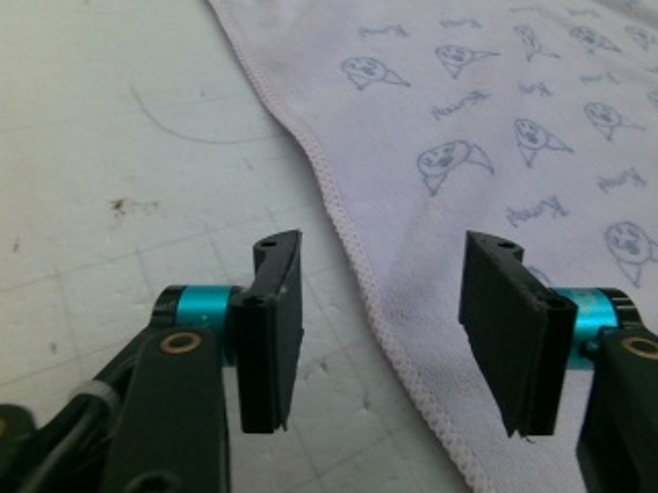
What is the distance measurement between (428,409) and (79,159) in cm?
12.5

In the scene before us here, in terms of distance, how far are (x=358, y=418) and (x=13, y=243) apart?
0.327ft

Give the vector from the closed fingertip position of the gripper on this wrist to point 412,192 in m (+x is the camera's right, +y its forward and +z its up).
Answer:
(0.017, 0.045, 0.027)

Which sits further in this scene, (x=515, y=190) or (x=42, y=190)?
(x=515, y=190)

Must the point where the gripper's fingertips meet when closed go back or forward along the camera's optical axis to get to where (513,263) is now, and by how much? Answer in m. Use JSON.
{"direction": "back", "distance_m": 0.028}

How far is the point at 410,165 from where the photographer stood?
0.166 m

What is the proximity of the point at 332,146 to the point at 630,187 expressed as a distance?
0.129 meters

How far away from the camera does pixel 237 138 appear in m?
0.156

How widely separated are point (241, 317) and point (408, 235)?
87 millimetres

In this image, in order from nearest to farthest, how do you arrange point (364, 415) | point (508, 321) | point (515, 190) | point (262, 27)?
point (508, 321) < point (364, 415) < point (515, 190) < point (262, 27)

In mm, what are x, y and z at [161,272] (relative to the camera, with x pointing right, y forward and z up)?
(-45, 121, -7)

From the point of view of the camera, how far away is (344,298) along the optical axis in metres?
0.127

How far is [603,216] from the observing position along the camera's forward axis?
0.172m

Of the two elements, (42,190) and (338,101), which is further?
(338,101)

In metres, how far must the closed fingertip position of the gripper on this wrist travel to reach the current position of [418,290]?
0.026

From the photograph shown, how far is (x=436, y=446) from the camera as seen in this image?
10.8cm

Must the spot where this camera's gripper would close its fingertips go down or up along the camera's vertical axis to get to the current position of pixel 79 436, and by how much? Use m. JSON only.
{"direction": "down", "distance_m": 0.017}

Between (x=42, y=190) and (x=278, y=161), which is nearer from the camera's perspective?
(x=42, y=190)

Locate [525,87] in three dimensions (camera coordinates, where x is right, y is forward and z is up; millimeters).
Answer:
(97, 217, 79)

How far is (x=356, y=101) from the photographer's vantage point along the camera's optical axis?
0.182 m

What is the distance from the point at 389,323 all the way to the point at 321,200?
1.86 inches

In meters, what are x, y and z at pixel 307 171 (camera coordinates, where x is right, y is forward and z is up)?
(-0.007, 0.154, 0.026)

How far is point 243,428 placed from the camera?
74mm

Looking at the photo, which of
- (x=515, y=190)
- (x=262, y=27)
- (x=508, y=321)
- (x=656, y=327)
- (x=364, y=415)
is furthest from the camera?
(x=262, y=27)

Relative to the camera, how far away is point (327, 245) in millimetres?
137

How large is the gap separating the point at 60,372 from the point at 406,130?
0.462 feet

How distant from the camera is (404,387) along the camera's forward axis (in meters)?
0.115
